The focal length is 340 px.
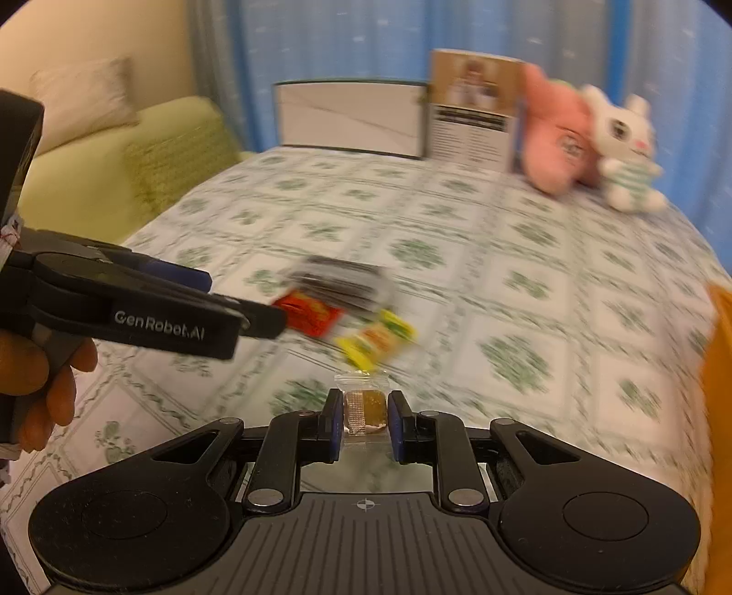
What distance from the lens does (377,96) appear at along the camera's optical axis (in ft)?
1.467

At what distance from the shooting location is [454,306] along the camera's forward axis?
24.6 centimetres

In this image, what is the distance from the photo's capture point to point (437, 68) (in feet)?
1.311

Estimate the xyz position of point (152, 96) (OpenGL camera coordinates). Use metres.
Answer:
(-0.890, 0.923, -1.009)

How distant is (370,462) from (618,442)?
0.150 metres

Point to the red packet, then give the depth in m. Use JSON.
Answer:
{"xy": [309, 315], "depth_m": 0.223}

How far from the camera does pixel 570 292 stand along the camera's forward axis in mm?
253

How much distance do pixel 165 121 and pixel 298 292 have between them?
1.213m

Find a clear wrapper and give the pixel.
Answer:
[366,412]

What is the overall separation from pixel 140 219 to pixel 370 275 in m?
1.174

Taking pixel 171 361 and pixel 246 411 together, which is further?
pixel 171 361

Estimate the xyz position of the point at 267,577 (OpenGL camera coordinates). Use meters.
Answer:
(-0.014, -0.037, -0.037)

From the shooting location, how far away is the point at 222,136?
107.5 centimetres

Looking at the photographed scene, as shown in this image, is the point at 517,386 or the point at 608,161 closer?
the point at 517,386

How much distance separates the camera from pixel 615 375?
0.189m

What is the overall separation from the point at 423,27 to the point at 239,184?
0.645 meters

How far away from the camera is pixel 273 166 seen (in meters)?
0.484

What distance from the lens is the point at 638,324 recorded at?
0.222 m

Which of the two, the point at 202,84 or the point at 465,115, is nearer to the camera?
the point at 465,115
